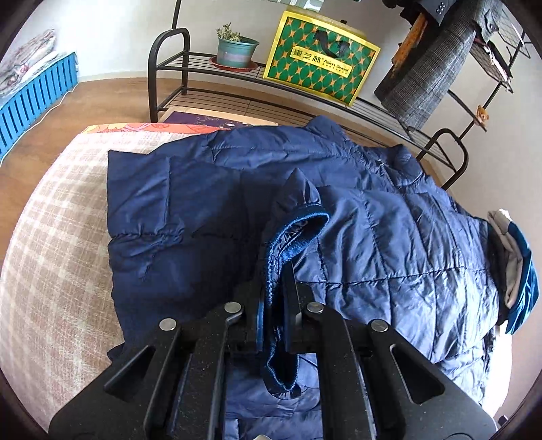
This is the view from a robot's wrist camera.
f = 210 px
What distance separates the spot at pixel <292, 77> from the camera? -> Around 0.602 m.
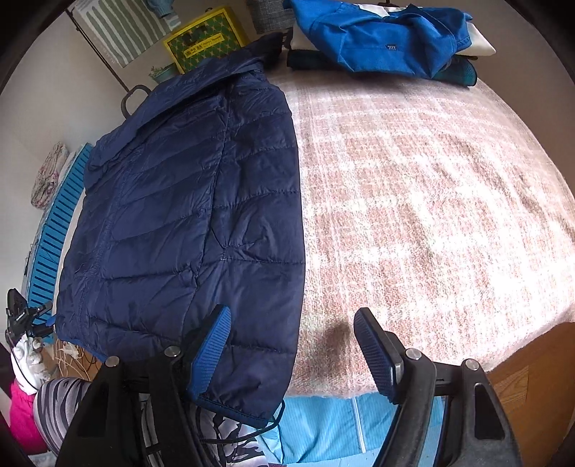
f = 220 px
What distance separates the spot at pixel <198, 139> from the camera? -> Around 0.232 m.
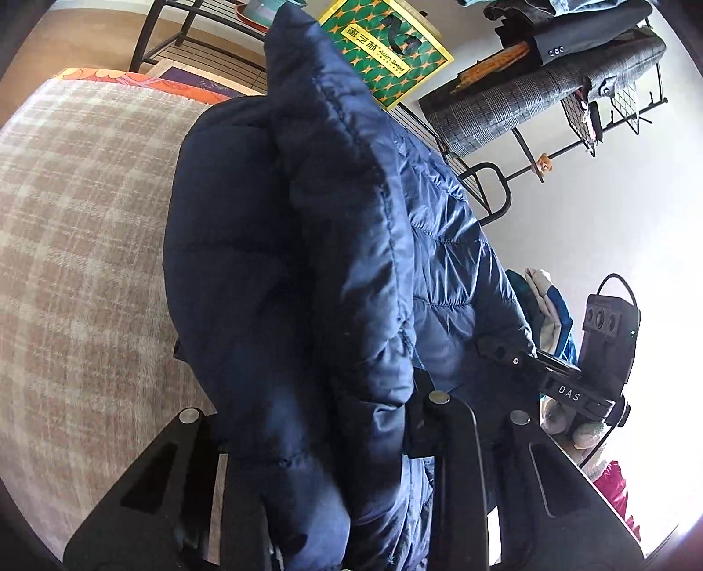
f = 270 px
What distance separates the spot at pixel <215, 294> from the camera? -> Around 0.069 m.
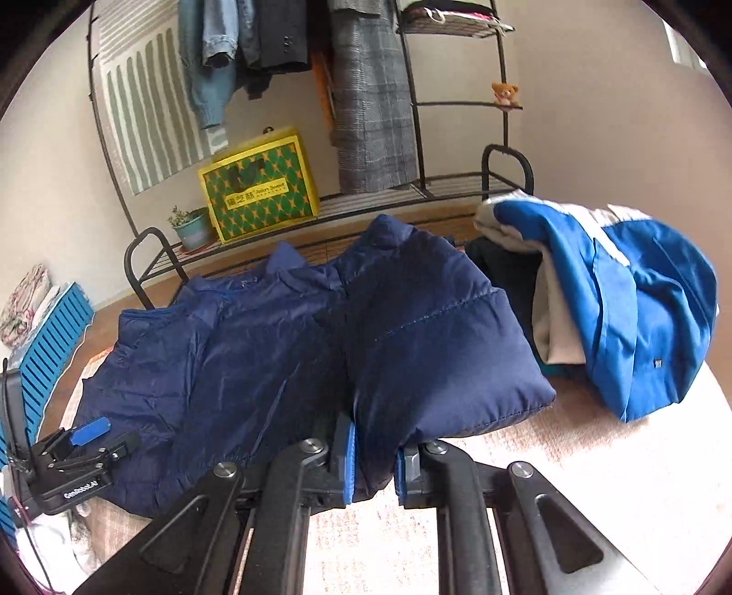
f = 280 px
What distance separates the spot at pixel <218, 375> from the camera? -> Around 0.265 m.
